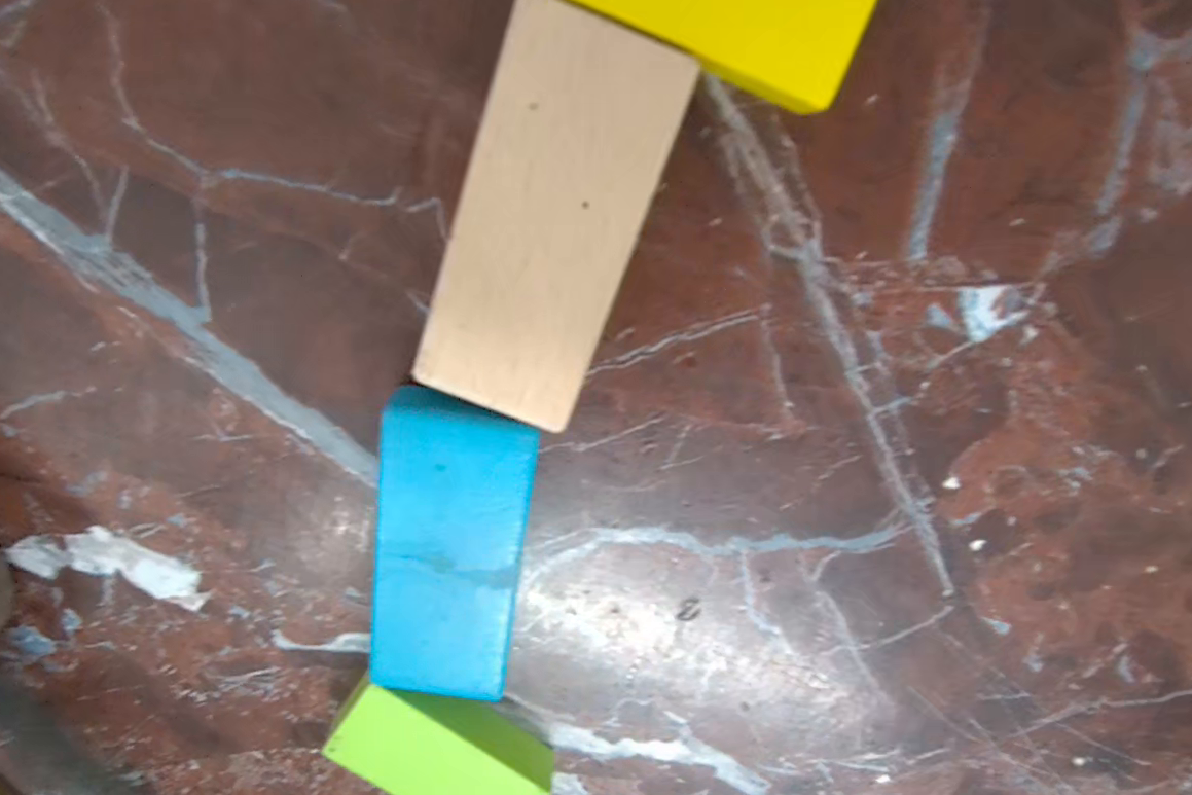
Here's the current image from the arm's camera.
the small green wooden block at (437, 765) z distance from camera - 16.0 cm
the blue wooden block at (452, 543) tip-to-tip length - 6.1 cm
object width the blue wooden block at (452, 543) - 2.9 cm
